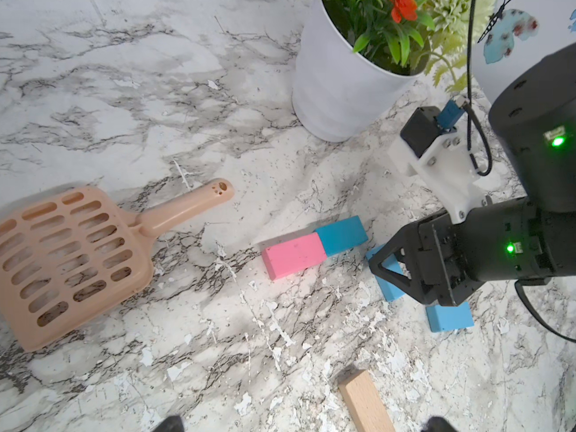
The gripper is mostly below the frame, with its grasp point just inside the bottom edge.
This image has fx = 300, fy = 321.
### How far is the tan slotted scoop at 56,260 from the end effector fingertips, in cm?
21.2

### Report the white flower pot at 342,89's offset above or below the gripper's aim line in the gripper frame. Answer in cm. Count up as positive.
9.5

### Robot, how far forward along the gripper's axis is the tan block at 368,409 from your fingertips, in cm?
12.4

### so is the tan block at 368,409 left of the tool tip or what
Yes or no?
no

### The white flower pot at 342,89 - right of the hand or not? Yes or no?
yes

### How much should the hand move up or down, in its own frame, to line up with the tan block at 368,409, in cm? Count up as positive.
-15.1

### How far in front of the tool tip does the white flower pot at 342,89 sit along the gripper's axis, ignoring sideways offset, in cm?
26.5

